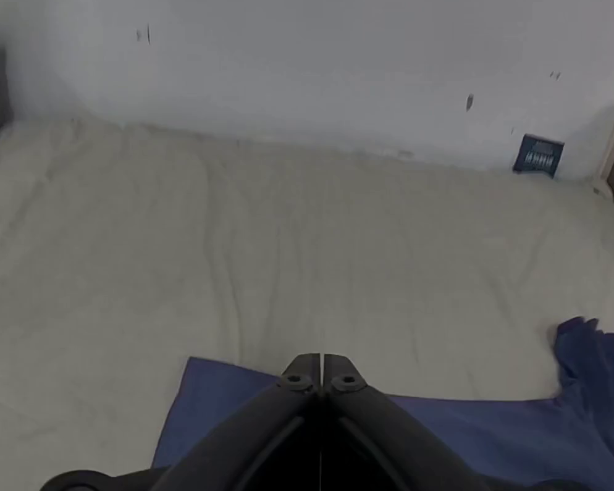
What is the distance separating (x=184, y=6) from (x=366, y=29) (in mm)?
509

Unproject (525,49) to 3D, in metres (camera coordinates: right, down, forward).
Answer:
(0.638, -0.555, 0.780)

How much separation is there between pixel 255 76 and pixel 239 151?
0.254 meters

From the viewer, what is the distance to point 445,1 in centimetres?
73.2

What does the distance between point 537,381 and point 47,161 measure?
99.3 cm

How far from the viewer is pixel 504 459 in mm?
288

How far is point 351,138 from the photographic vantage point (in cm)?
98.4

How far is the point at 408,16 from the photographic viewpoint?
0.768 meters

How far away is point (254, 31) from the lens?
0.816 meters

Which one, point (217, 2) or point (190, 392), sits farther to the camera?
point (217, 2)

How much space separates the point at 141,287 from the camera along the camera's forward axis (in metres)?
0.425

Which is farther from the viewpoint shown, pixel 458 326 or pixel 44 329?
pixel 458 326

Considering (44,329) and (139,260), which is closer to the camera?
(44,329)

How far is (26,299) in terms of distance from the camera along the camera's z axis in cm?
36.7

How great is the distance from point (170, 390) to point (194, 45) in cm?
88.8

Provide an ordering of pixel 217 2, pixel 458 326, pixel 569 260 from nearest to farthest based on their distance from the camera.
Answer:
pixel 458 326 → pixel 569 260 → pixel 217 2

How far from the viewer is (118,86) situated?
0.918m

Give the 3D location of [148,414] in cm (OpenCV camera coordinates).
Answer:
(-15.4, 16.8, 30.0)

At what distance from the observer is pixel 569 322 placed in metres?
0.418

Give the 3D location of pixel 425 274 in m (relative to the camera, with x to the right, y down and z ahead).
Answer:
(0.179, 0.047, 0.514)

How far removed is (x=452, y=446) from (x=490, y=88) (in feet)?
3.114

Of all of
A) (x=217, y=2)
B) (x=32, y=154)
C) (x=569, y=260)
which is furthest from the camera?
(x=217, y=2)

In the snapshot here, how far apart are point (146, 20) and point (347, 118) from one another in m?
0.660
